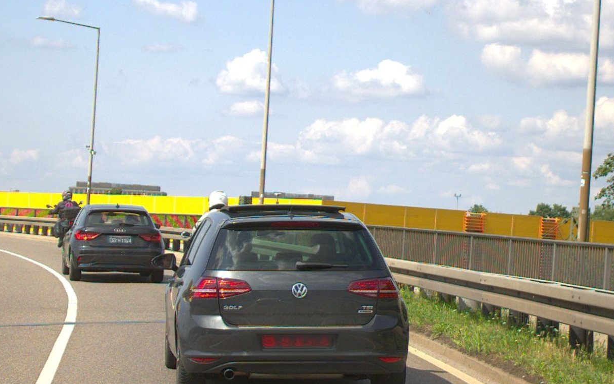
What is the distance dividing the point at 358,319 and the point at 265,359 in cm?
71

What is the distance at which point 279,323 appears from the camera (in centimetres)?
1198

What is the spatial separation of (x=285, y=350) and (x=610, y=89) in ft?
52.3

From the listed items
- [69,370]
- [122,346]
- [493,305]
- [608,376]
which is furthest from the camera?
[493,305]

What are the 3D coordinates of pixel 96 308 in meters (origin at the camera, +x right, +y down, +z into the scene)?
(-2.88, 1.58, 23.71)

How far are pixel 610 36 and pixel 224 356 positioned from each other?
15920mm

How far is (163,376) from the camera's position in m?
15.0

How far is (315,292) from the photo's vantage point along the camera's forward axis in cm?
1197

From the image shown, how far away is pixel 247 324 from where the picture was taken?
12029mm

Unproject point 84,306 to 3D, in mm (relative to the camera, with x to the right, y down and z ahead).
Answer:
(-3053, 1564, 23749)

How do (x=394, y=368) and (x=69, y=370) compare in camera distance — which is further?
(x=69, y=370)

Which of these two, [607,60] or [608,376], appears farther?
[607,60]

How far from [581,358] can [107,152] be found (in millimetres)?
57201

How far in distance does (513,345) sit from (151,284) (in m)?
14.6

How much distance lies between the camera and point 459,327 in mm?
18333

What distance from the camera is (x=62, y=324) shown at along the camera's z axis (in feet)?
68.2

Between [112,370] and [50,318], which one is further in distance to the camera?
[50,318]

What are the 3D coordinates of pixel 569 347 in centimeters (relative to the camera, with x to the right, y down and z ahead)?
(232, 136, 1546)

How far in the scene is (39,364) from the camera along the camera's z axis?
1585 centimetres

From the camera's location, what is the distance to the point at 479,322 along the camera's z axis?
19.1 m

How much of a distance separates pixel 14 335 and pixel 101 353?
2.17 meters

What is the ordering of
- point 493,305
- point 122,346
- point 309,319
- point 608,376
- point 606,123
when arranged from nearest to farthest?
1. point 309,319
2. point 608,376
3. point 122,346
4. point 493,305
5. point 606,123

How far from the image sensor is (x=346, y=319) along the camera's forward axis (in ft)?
39.5
